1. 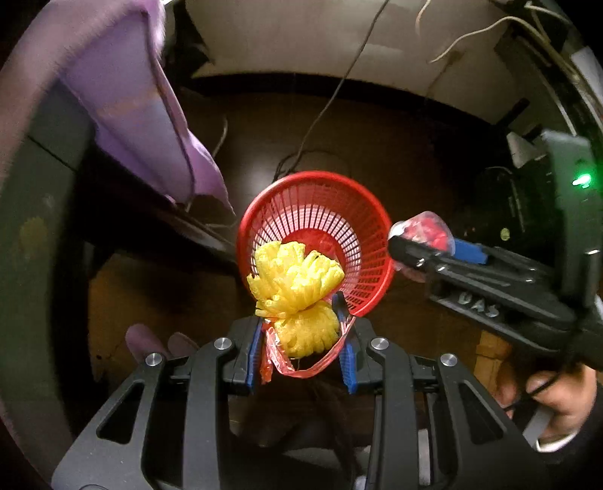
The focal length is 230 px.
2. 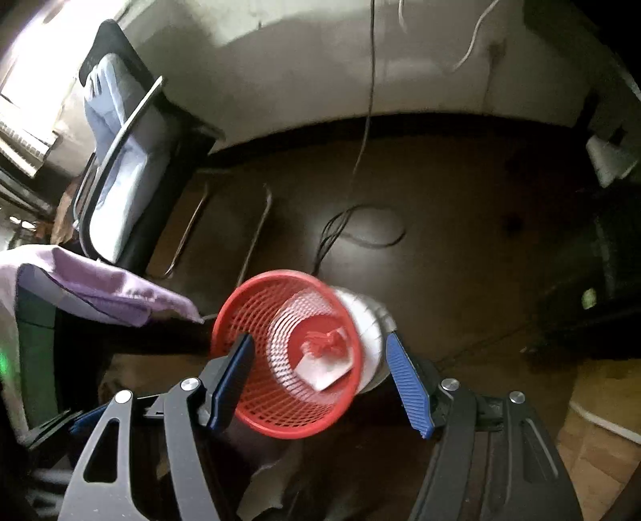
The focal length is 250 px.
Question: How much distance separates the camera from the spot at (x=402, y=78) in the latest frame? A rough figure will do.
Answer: 21 inches

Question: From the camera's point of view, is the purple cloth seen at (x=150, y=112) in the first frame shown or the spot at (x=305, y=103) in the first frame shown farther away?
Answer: the spot at (x=305, y=103) in the first frame shown

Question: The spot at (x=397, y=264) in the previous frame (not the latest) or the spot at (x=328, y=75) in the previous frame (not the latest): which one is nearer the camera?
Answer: the spot at (x=397, y=264) in the previous frame (not the latest)

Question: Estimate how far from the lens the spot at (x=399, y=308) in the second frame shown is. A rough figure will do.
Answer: 25 inches

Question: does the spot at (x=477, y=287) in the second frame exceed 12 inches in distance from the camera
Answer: yes

